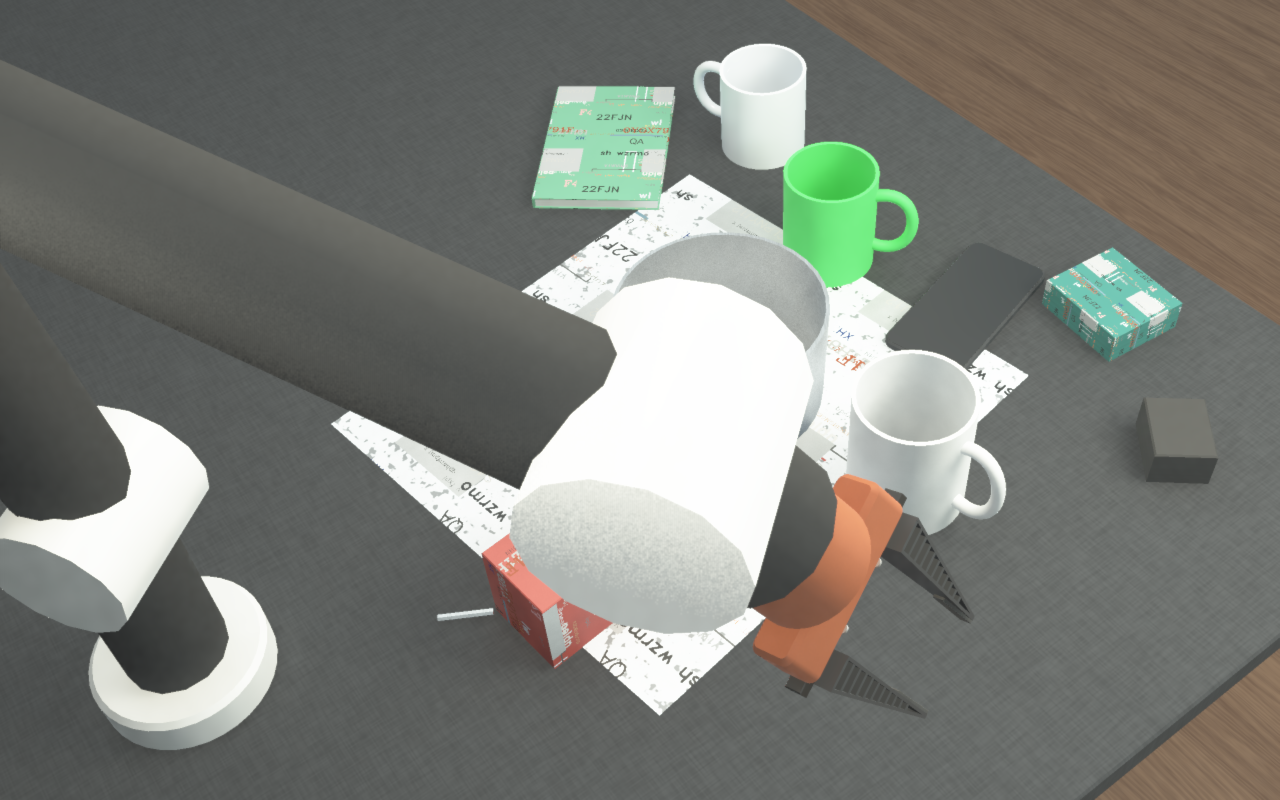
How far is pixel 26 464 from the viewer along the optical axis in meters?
0.762

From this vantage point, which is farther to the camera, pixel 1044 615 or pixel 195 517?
pixel 195 517

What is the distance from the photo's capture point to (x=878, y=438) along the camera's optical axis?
0.957 metres

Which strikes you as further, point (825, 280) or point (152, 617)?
point (825, 280)

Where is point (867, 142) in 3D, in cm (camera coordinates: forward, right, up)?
(133.6, 22.1, 25.0)

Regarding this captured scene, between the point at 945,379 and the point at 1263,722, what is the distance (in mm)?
856

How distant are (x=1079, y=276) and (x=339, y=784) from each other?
714 millimetres

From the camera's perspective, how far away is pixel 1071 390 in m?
1.111

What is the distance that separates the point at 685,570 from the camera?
19.90 inches

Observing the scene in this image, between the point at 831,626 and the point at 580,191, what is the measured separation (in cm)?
76.0

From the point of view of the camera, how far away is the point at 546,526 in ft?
1.674

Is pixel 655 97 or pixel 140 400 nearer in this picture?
pixel 140 400

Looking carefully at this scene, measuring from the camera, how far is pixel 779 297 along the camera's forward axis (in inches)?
45.19

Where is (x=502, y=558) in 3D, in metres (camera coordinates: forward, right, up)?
(0.950, -0.095, -0.109)

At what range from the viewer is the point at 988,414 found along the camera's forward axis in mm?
1101

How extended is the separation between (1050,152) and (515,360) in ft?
6.392

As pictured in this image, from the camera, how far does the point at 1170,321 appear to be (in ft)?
3.731
